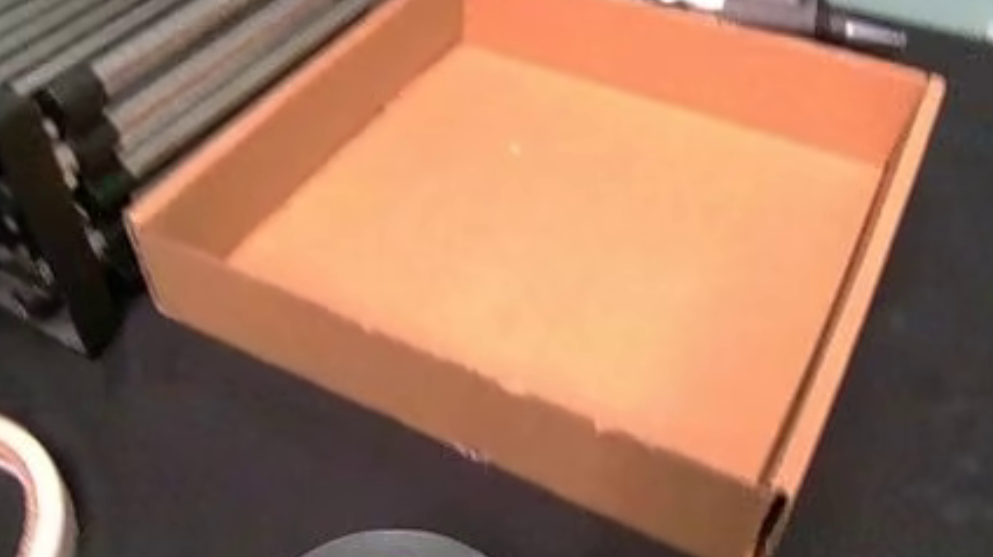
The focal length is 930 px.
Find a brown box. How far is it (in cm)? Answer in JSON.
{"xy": [574, 225], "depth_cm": 32.7}
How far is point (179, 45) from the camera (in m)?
0.277
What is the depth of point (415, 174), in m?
0.346
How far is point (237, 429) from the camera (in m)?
0.268
